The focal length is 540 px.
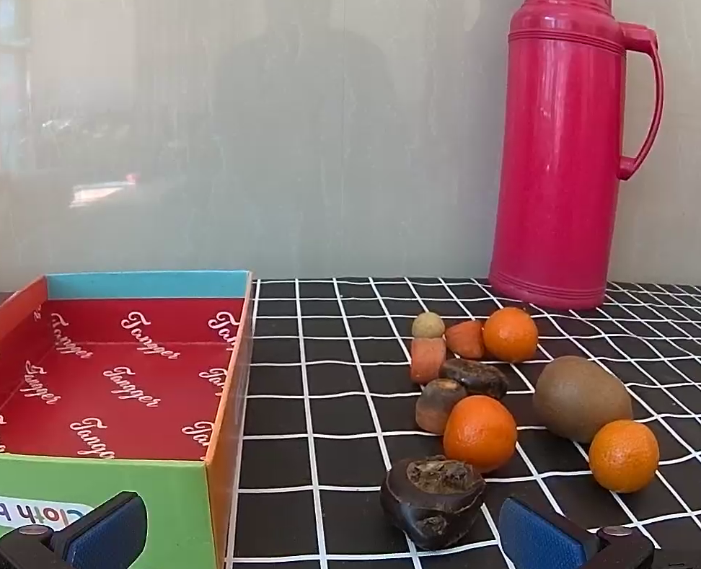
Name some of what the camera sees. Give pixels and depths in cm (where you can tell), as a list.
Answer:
- small pale round fruit [428, 325]
- open box [37, 482]: 16.3 cm

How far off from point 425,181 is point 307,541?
0.471 m

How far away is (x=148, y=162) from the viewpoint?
0.565 meters

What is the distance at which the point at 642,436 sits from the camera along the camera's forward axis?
24.4 centimetres

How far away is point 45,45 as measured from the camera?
1.662ft

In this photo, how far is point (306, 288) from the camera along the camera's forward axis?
55.1cm

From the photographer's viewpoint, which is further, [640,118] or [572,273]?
[640,118]

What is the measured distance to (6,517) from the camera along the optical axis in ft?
0.547

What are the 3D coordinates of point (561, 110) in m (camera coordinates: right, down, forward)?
(0.209, -0.179, 0.491)

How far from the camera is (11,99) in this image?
1.695 feet

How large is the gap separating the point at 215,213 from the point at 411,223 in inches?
8.76

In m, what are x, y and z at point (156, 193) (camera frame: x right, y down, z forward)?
(-0.216, -0.107, 0.575)

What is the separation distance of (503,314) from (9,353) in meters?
0.358

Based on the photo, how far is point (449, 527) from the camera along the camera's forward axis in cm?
20.6

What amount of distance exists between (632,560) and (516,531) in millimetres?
47

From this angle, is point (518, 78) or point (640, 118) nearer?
point (518, 78)

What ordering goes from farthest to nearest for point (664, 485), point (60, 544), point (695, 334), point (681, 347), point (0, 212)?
point (0, 212) → point (695, 334) → point (681, 347) → point (664, 485) → point (60, 544)

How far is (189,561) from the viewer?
7.14 inches
